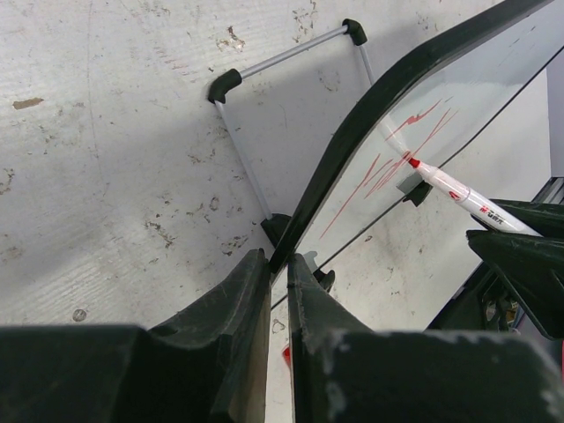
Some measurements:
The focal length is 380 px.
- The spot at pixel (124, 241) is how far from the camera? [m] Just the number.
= 0.215
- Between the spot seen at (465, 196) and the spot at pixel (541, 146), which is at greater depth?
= spot at pixel (541, 146)
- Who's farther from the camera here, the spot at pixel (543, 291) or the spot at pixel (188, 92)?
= spot at pixel (188, 92)
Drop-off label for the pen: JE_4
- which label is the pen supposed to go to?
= The pen should go to JE_4.
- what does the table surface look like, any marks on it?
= It's a pale surface covered in scuffs, small dark scratches and stains.
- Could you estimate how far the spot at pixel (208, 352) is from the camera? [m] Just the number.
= 0.052
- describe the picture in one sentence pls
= A black gripper is in front of a tilted white board with a dark frame and red scribbles, while another black gripper holds a red-tipped marker against it over a scuffed pale table.
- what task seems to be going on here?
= Drawing on a whiteboard with a marker
